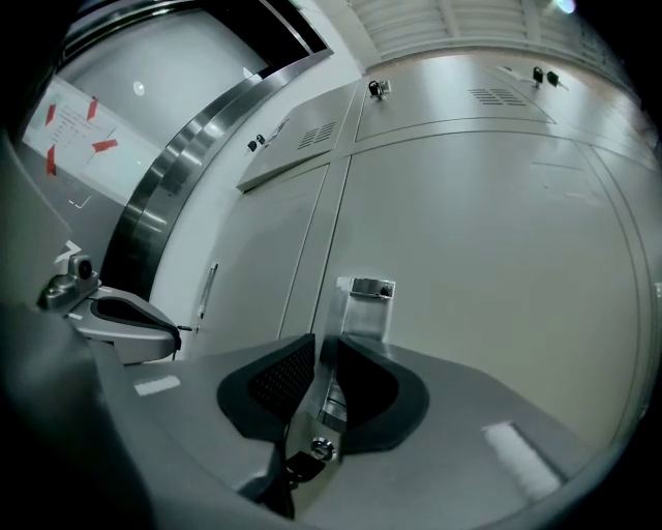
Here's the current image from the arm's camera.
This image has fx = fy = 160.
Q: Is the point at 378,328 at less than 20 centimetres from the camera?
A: yes
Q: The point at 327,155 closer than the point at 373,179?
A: no
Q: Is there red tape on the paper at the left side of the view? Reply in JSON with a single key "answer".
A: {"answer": "yes"}
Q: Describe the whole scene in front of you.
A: Your gripper's two grey fingers with black pads are in front of light grey metal cabinets, close to a small metal latch or lock with keys hanging below it. More keys hang from locks on the upper cabinet doors, some of which have vent slots. On the left, a window or glass panel in a shiny metal frame has a sheet of paper held on with red tape.
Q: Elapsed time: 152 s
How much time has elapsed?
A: 152 seconds
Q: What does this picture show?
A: It shows a gripper with black finger pads reaching toward a lock or latch on light grey metal cabinets, seen through a wide-angle lens.
